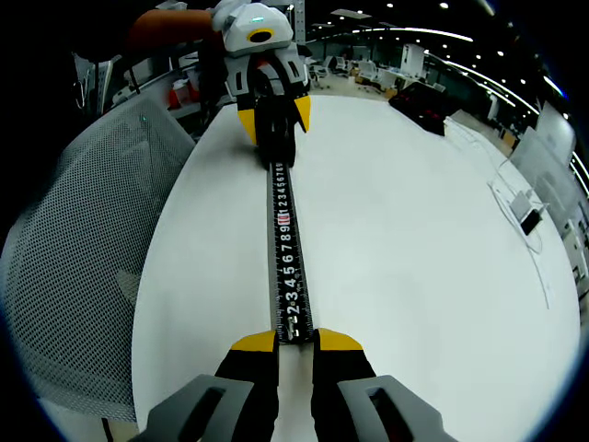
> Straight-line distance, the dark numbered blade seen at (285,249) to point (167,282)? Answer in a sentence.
Point (167,282) lies at a distance from the dark numbered blade seen at (285,249) of about 11.4 cm.
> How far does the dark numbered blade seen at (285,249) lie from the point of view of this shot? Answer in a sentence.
The estimated depth of the dark numbered blade seen at (285,249) from the camera is 15.8 cm.
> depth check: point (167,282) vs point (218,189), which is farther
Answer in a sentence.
Comparing point (218,189) and point (167,282), the more distant object is point (218,189).
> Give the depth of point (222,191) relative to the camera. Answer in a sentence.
Point (222,191) lies at roughly 21.4 cm from the camera.
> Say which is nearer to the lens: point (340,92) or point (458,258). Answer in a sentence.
Between point (340,92) and point (458,258), the one closer to the camera is point (458,258).
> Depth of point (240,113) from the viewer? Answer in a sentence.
The camera sees point (240,113) at a depth of 20.8 cm.
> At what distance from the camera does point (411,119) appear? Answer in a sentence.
The distance from the camera to point (411,119) comes out to 38.7 cm.
